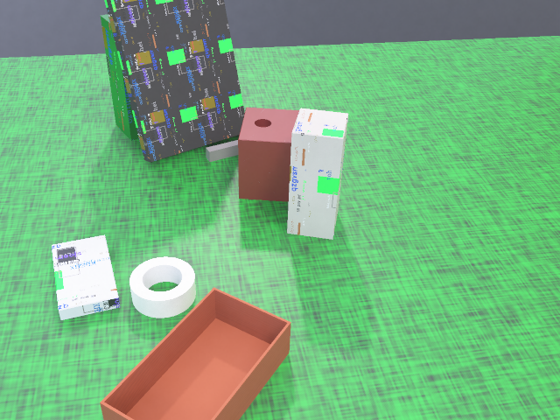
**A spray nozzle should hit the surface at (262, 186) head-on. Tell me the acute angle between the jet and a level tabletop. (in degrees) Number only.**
0

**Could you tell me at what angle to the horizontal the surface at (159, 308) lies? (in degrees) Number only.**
90

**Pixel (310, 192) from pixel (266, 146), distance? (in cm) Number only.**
7

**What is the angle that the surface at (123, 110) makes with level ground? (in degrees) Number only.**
89

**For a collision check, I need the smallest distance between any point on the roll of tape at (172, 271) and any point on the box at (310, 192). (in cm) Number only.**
11

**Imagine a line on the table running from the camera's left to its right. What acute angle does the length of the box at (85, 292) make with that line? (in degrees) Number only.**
70

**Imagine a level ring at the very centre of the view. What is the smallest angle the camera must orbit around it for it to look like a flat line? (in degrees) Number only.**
36

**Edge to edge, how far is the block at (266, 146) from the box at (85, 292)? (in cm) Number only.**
14

